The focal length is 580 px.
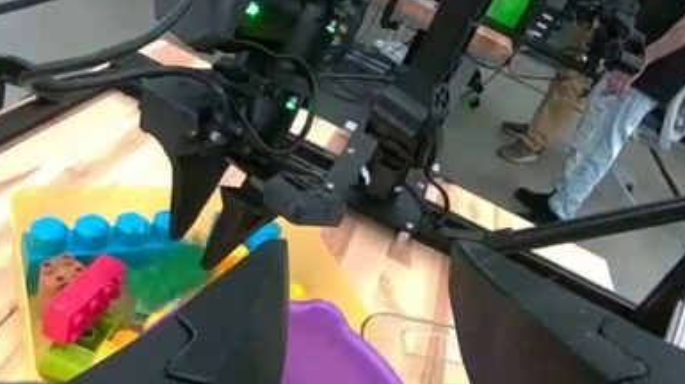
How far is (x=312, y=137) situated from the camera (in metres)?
0.824

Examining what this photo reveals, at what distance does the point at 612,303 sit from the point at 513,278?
2.459ft

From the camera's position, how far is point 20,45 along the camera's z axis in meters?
2.356

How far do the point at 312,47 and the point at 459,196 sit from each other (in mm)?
529

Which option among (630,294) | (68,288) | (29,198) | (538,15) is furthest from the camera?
(538,15)

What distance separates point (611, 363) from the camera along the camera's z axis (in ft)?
0.207

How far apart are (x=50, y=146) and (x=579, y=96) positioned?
308.9cm

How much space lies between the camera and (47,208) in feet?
1.475

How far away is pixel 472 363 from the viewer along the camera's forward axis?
0.316ft

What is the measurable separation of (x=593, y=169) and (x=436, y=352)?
2.287 meters

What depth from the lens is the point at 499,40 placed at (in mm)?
1935

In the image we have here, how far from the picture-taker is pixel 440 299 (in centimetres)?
64.9

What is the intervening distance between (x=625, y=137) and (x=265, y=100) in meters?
2.504

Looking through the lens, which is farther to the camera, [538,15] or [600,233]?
[538,15]

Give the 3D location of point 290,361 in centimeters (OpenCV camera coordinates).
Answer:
(-3.3, 10.7, 36.8)

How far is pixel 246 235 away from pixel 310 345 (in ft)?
0.329

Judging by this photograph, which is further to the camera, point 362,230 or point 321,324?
point 362,230

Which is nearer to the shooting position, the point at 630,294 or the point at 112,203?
the point at 112,203

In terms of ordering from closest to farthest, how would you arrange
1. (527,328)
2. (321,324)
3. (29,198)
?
(527,328) < (321,324) < (29,198)

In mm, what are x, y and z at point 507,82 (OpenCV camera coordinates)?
(1250, -830, 4374)

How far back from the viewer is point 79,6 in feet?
9.420

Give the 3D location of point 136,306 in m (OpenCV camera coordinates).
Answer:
(-0.158, 0.088, 0.439)

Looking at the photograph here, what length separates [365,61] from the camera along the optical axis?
302.7cm
